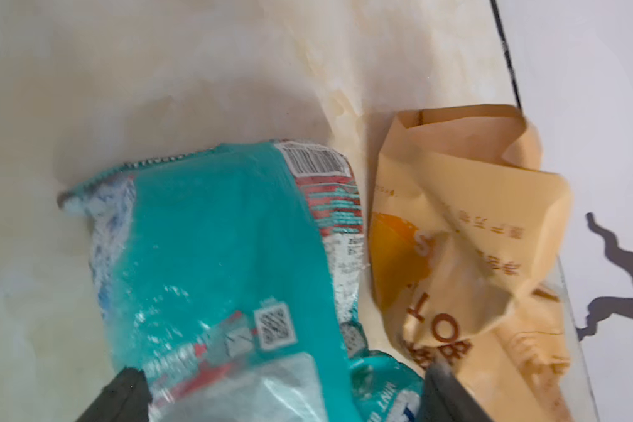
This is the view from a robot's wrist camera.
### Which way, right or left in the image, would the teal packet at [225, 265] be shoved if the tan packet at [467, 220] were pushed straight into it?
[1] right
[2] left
[2]

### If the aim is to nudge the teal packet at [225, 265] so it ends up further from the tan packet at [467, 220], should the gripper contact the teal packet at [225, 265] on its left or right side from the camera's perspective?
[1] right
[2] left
[1]

